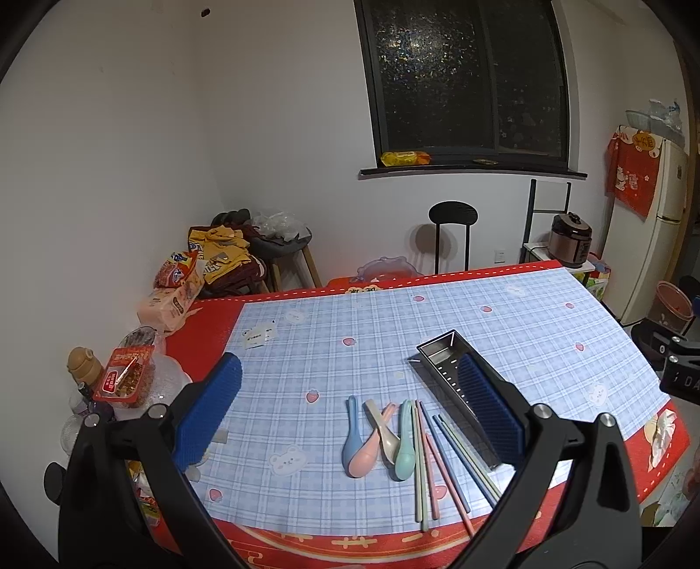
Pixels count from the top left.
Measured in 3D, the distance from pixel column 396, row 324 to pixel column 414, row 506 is 41.4 cm.
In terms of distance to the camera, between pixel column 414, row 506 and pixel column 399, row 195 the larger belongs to pixel column 399, row 195.
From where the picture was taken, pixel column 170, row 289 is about 73.2 cm away.
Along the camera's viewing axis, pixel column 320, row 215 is 140.8 cm out.
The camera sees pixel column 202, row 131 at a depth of 108.2 cm.
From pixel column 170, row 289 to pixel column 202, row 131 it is 88.7 cm.
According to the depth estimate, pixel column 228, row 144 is 117.9 cm from the camera.
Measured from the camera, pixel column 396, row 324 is 62.8 cm away.
